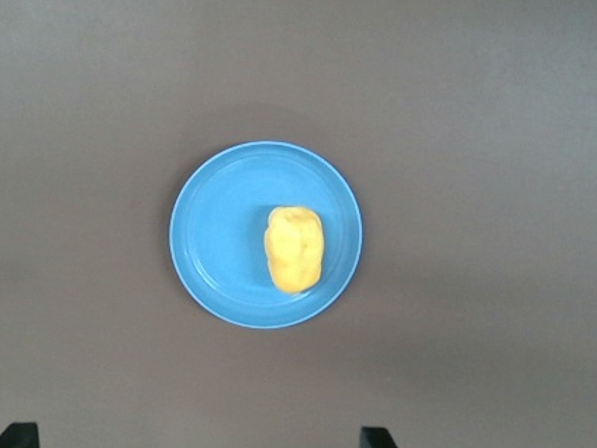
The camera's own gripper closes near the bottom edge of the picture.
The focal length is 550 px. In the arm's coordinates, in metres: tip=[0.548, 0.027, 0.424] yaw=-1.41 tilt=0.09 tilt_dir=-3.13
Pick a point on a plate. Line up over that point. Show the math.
Plate: pixel (217, 230)
Spot straight below the gripper: (231, 215)
Gap right in the picture ≈ -0.015 m
Gap up in the picture ≈ -0.016 m
Picture right, in the arm's axes = (cos(yaw), sin(yaw)) = (cos(-1.41), sin(-1.41)) = (0.160, -0.987)
Picture up, in the arm's axes = (-sin(yaw), cos(yaw)) = (0.987, 0.160)
Move = gap right × picture right + gap up × picture up = -0.015 × (0.160, -0.987) + (-0.016) × (0.987, 0.160) = (-0.018, 0.012) m
New position = tip + move = (0.548, 0.027) + (-0.018, 0.012) = (0.530, 0.039) m
Distance to move = √((-0.018)² + 0.012²) = 0.022 m
Lined up before moving (within 0.02 m)? 0.022 ≥ 0.02, so no
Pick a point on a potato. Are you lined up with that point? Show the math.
Potato: pixel (294, 247)
Spot straight below the gripper: (231, 215)
Gap right in the picture ≈ 0.062 m
Gap up in the picture ≈ -0.024 m
Picture right, in the arm's axes = (cos(yaw), sin(yaw)) = (cos(-1.41), sin(-1.41)) = (0.160, -0.987)
Picture up, in the arm's axes = (-sin(yaw), cos(yaw)) = (0.987, 0.160)
Move = gap right × picture right + gap up × picture up = 0.062 × (0.160, -0.987) + (-0.024) × (0.987, 0.160) = (-0.014, -0.065) m
New position = tip + move = (0.548, 0.027) + (-0.014, -0.065) = (0.534, -0.038) m
Distance to move = √((-0.014)² + (-0.065)²) = 0.066 m
Lined up (within 0.02 m)? 0.066 ≥ 0.02, so no
